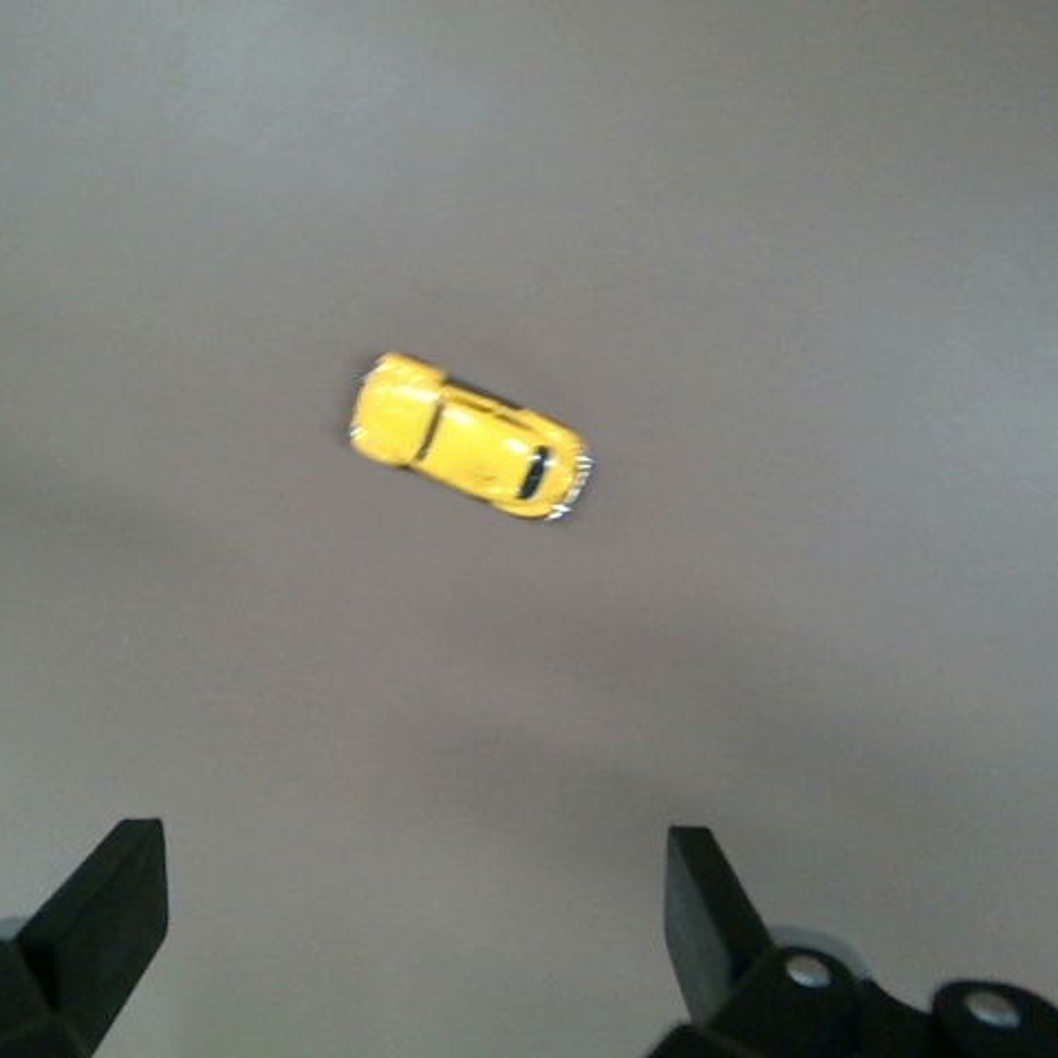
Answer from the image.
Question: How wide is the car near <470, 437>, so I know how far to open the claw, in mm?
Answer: Close to 45 millimetres.

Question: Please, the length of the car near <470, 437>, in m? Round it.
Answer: Around 0.11 metres, longest side.

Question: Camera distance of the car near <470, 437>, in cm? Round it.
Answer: Approximately 37 centimetres.

